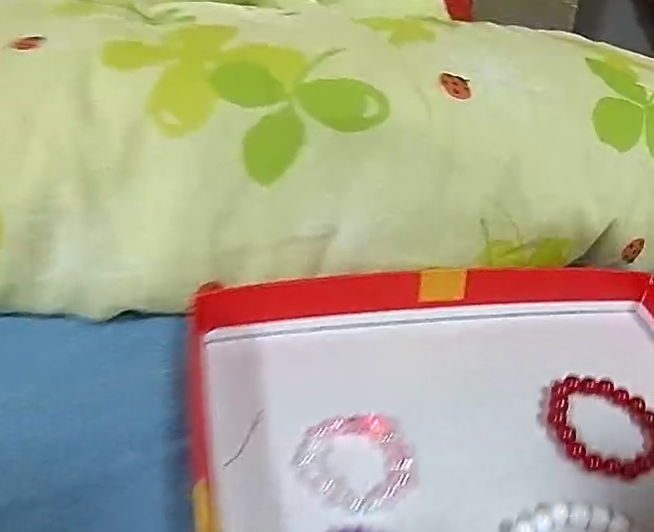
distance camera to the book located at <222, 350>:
no book in this image
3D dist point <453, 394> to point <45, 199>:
21.8 centimeters
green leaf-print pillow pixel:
<290, 145>
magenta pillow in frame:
nope
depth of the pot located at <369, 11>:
not in frame
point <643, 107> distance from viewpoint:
35.4 centimeters
